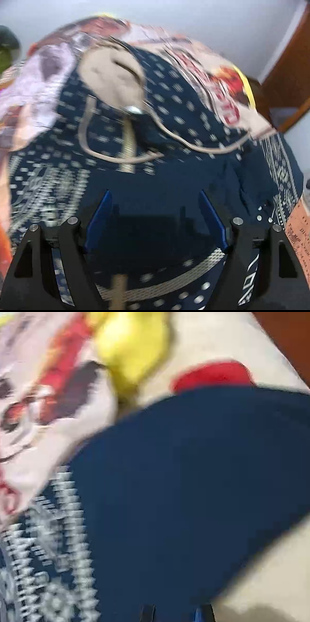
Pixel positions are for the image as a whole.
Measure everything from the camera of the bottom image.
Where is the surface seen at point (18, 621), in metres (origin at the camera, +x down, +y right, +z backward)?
(0.111, -0.106, -0.206)

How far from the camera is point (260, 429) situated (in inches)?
7.66

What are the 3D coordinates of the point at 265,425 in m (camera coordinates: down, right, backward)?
(-0.029, 0.070, -0.196)

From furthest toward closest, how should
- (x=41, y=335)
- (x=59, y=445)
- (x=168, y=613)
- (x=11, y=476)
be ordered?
(x=41, y=335) → (x=11, y=476) → (x=59, y=445) → (x=168, y=613)

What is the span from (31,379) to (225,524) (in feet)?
1.152

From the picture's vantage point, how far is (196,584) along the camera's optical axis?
152 millimetres

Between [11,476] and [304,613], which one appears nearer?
[304,613]

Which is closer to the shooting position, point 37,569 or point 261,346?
point 37,569

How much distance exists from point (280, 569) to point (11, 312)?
1.521 meters

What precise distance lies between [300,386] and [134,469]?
0.208 meters

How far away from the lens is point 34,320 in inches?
20.00

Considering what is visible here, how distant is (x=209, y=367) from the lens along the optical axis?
0.326 m

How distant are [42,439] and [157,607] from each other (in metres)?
0.200

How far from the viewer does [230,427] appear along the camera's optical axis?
202 mm

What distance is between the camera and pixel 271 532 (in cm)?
15.5

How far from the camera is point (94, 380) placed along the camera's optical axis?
331 mm

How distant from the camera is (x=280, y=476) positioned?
17.1 cm

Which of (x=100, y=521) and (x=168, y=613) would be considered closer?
(x=168, y=613)

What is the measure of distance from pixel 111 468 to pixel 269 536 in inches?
4.26

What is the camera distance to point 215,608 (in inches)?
5.66

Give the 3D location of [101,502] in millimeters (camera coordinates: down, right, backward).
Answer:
(22, -34, -199)

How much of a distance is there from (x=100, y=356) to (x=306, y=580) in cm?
30.5

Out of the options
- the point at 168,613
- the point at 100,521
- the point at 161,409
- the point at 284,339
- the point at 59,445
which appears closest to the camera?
the point at 168,613
